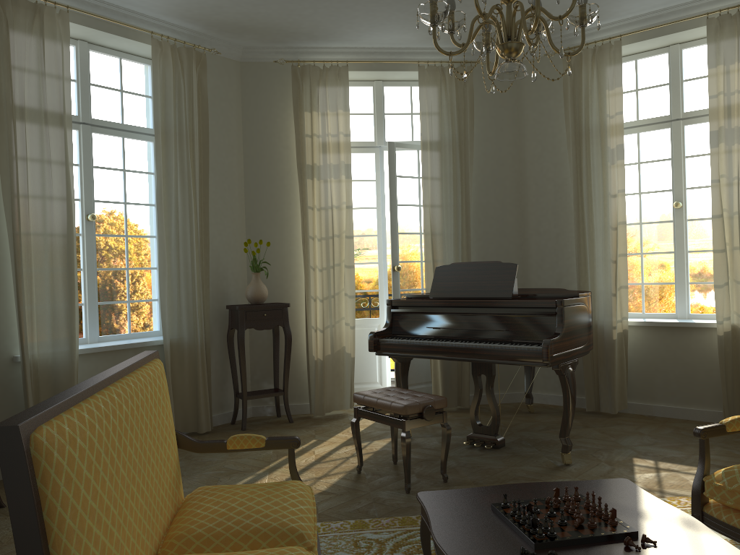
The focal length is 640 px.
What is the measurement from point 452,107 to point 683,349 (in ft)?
10.2

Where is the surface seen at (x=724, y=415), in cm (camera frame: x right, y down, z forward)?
(292, 114, 528)

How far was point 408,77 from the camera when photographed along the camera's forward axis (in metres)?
6.68

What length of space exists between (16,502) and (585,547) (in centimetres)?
161

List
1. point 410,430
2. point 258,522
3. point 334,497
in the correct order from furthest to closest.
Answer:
1. point 410,430
2. point 334,497
3. point 258,522

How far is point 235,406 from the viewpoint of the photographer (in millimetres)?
5965

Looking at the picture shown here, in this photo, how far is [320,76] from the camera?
6226mm

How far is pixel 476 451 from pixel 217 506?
9.84 feet

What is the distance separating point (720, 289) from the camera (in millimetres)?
5296

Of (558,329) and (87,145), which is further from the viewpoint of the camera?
(87,145)

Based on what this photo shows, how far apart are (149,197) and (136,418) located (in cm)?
423

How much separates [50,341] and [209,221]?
72.8 inches

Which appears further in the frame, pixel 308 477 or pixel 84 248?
pixel 84 248

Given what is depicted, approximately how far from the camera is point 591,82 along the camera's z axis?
19.5 ft

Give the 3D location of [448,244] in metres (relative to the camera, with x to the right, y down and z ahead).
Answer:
(0.78, -0.33, 6.35)

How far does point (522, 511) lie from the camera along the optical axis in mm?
2159

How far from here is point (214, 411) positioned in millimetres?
5967

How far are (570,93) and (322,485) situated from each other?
13.8 ft

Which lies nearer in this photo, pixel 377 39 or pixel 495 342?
pixel 495 342

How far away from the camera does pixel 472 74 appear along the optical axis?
251 inches

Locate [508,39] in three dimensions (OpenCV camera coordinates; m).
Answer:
(0.56, -0.96, 2.59)

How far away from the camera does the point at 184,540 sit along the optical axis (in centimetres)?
202

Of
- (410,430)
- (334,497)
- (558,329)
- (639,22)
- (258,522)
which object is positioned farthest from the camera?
(639,22)
